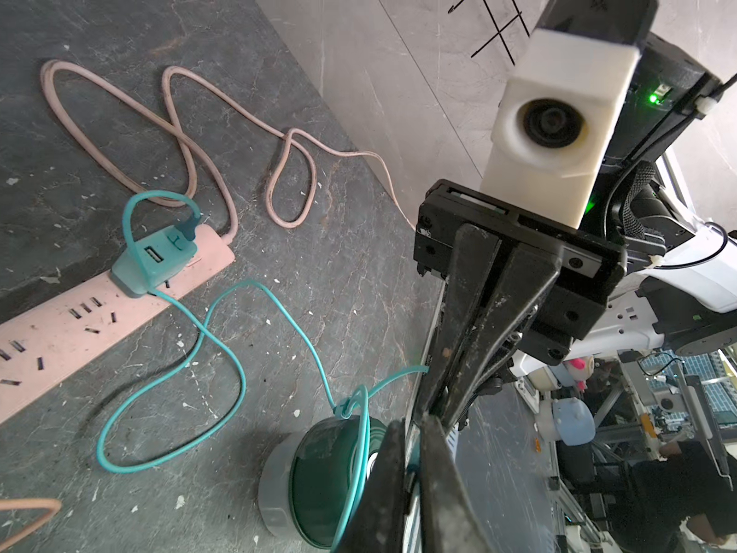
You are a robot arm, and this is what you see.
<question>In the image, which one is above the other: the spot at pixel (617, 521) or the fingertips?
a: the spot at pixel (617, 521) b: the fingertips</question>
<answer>b</answer>
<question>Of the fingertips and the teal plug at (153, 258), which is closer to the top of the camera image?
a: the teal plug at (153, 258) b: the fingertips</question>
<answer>a</answer>
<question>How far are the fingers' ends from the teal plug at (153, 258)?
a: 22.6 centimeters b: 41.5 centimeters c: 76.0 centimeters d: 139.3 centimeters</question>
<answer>a</answer>
